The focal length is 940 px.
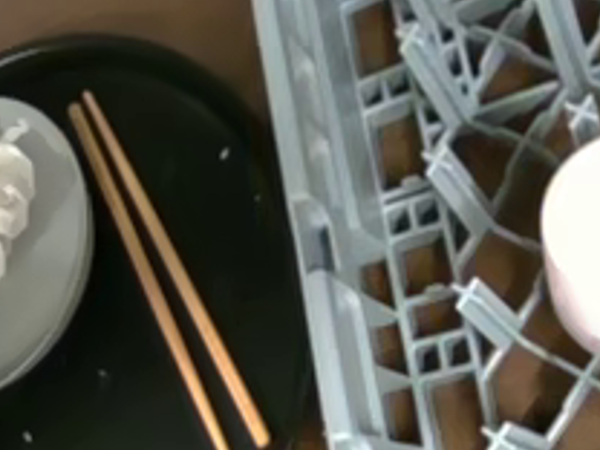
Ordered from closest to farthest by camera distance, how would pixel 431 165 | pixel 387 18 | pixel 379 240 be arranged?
pixel 431 165 < pixel 379 240 < pixel 387 18

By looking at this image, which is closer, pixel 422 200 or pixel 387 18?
pixel 422 200

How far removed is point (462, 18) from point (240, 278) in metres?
0.165

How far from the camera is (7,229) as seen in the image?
530 mm

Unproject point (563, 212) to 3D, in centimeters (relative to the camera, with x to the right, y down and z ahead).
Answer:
(8.6, -0.3, 31.7)

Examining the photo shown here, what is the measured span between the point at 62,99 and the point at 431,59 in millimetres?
264

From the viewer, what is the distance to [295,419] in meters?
0.438

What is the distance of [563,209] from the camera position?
1.042 feet

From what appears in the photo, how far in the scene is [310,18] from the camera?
44.5 cm

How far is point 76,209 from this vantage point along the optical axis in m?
0.531

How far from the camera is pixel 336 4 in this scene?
48.4 cm

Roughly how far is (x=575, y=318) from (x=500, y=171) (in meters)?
0.105

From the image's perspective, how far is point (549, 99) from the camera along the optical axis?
433 millimetres

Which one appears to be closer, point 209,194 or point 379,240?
point 379,240

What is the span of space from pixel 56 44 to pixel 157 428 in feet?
0.782

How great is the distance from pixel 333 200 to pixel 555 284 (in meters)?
0.098

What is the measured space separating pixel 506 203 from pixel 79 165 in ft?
0.831

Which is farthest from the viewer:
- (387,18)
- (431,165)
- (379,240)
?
(387,18)

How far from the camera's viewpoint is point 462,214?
39.7 cm

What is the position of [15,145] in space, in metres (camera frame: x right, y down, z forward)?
(-0.169, -0.046, 0.554)

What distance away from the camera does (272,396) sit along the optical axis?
457 millimetres

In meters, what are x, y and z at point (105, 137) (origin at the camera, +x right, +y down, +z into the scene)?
(-0.113, -0.050, 0.545)
